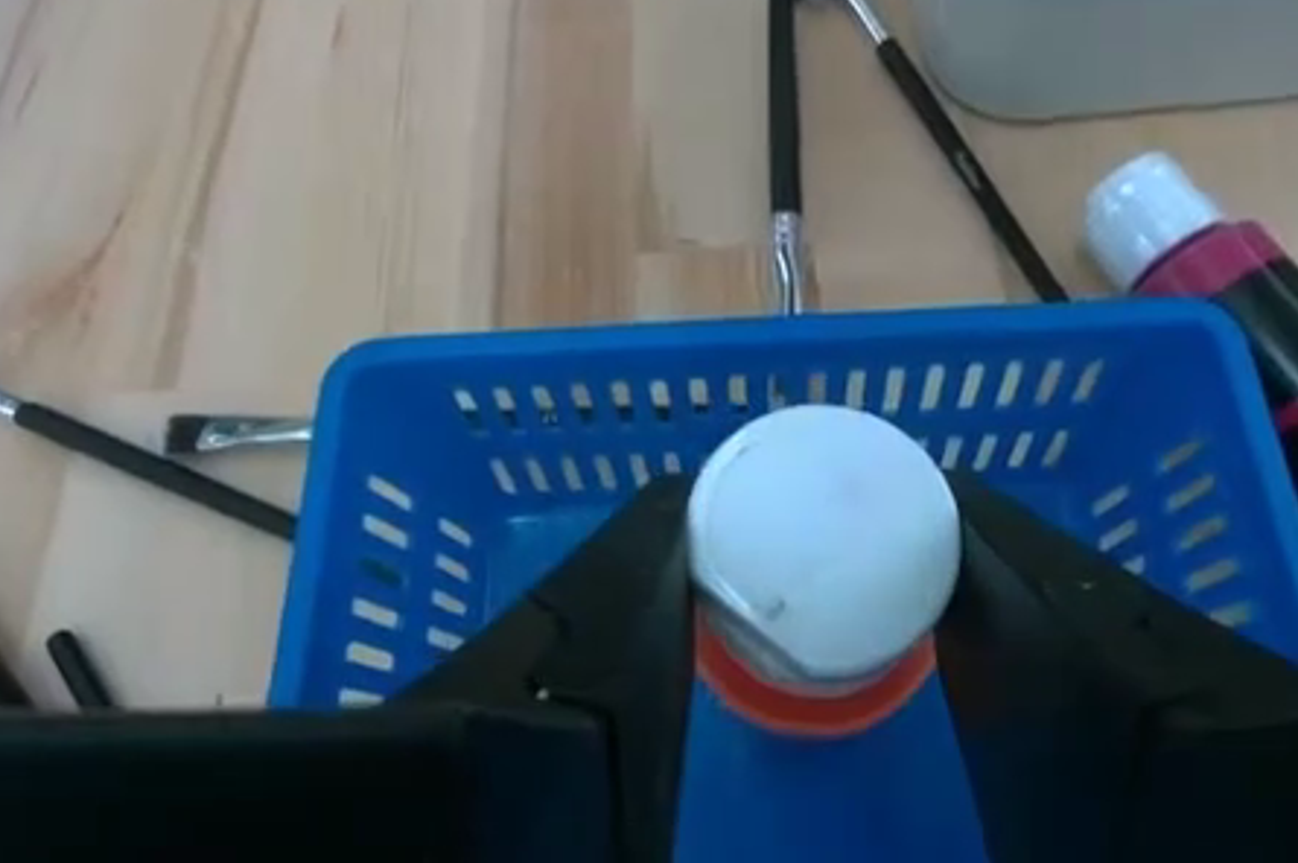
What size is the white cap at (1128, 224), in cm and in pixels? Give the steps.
Actual span ≈ 2.5 cm
Edge pixels: (1092, 251), (1189, 181)
Span in the image = √((1189 - 1092)² + (251 - 181)²) = 120 px
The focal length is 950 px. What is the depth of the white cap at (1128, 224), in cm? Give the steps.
Distance from the camera = focal length · actual span / span in the image = 950 · 2.5 / 120 = 19.8 cm
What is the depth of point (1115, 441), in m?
0.18
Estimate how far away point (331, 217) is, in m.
0.24
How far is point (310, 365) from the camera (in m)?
0.23
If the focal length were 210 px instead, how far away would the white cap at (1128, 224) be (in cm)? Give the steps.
Distance from the camera = focal length · actual span / span in the image = 210 · 2.5 / 120 = 4.4 cm
